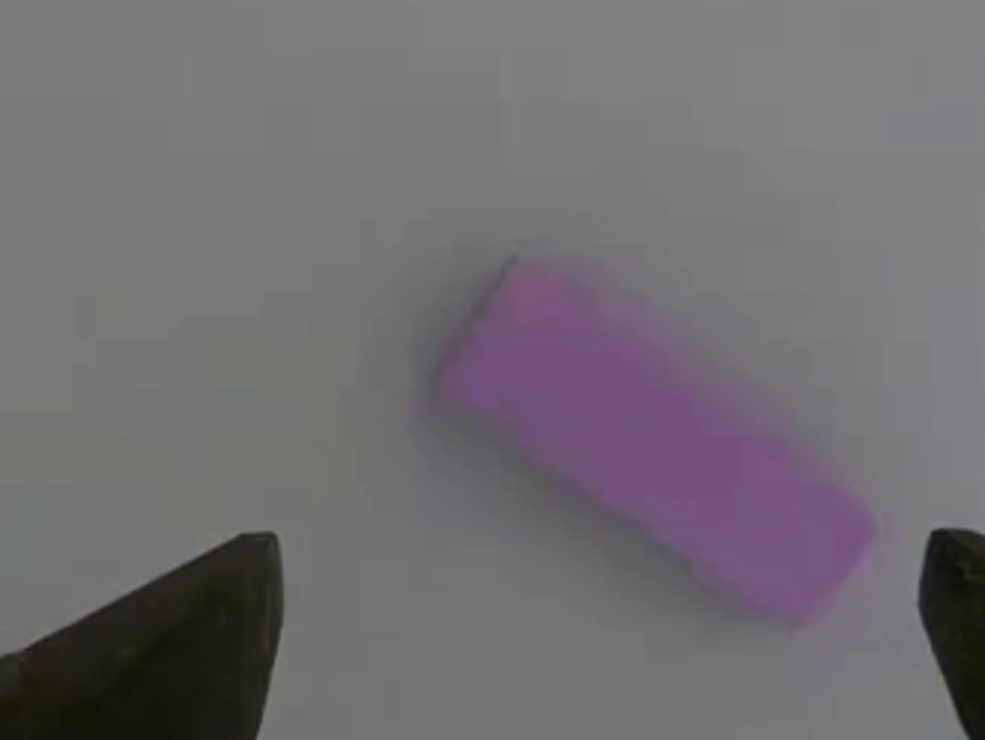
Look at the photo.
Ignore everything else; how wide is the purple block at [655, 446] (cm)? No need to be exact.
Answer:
3
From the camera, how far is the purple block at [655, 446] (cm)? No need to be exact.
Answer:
15
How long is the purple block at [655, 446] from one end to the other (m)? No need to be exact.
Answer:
0.07
